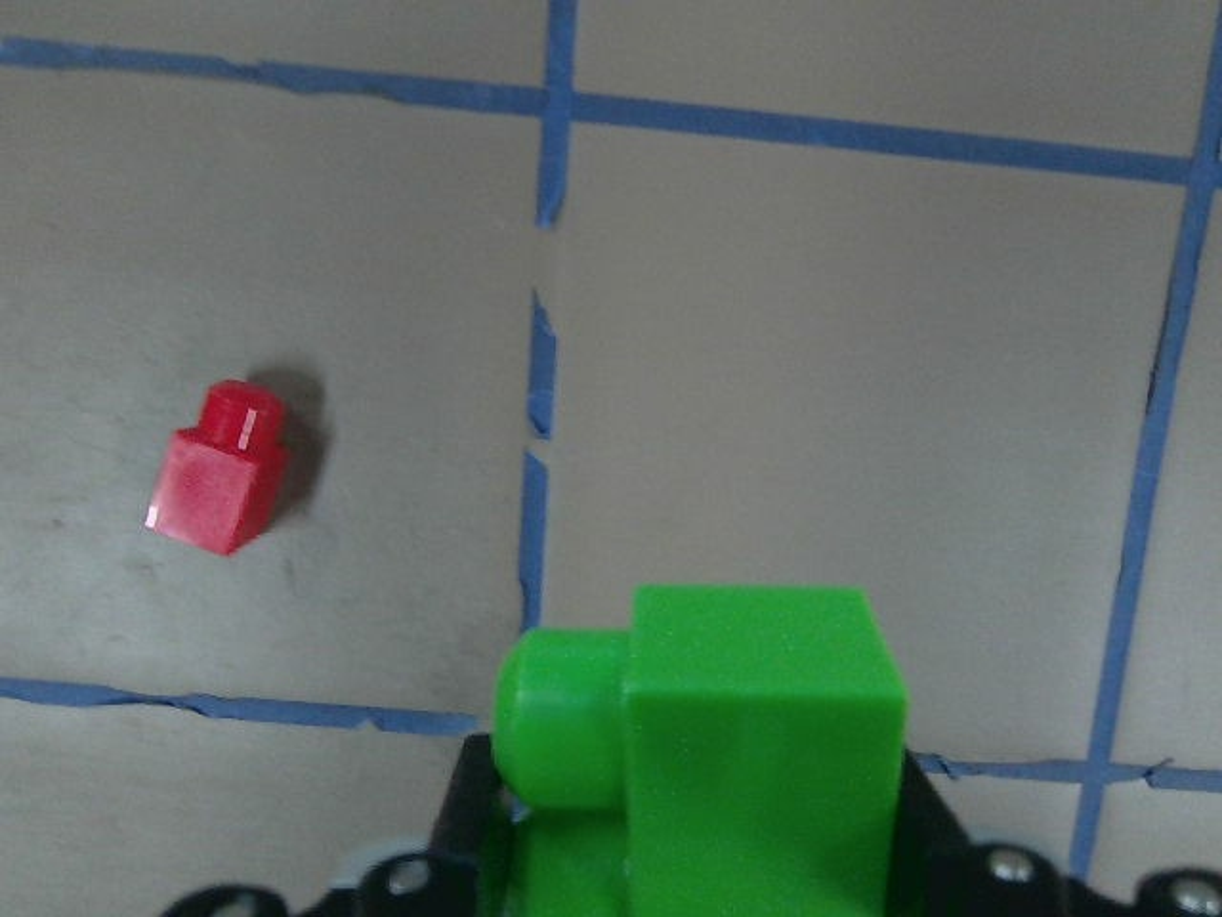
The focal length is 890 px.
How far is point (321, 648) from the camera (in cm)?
35.1
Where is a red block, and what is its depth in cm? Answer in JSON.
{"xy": [222, 469], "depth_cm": 30.6}
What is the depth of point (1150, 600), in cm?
35.5
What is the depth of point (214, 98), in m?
0.314
